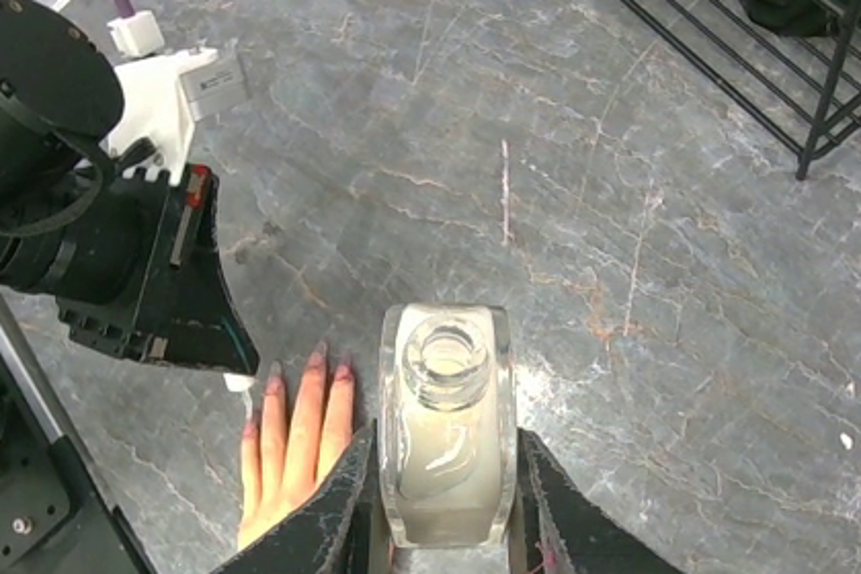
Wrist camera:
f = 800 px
Would a gripper moving from the bottle at x=447, y=427 to the small white cap at x=136, y=37 need to go leftward in the frame? yes
Would pushing the small white cap at x=136, y=37 to the left, as seen from the camera, move it toward the bottle at x=447, y=427? no
If a printer prints this photo starting from its bottom edge, which of the bottle at x=447, y=427 or the small white cap at x=136, y=37 gets printed first? the bottle
